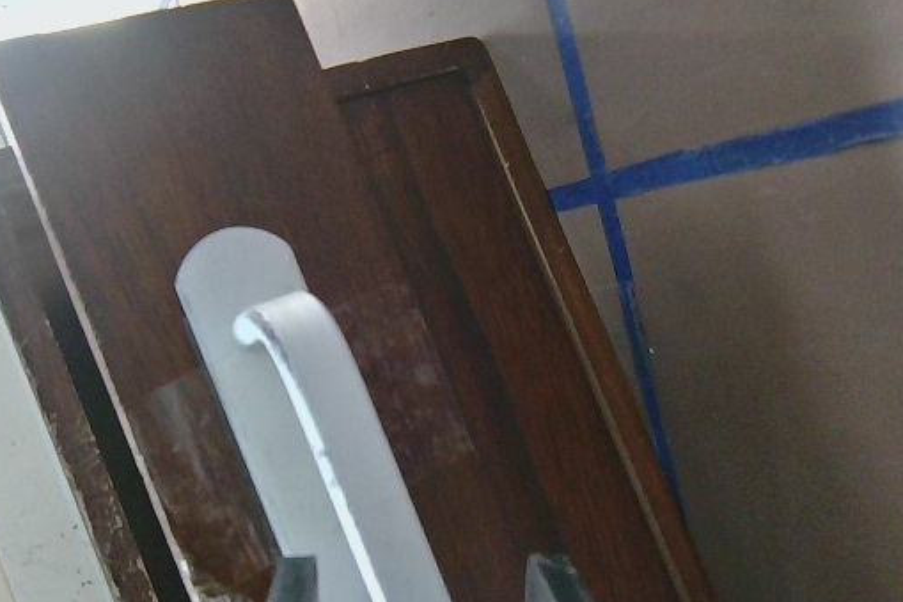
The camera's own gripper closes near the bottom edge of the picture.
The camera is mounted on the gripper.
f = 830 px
The white handle at [300, 411] on the left side of the tool? Return a boolean.
=> True
How much up or down, in gripper terms, separates the jaws' aim from the white handle at [300, 411] (m)?
=> up by 0.034
Give me the range from the camera to the white handle at [300, 411]. [m] Leave out the unit.
=> 0.154
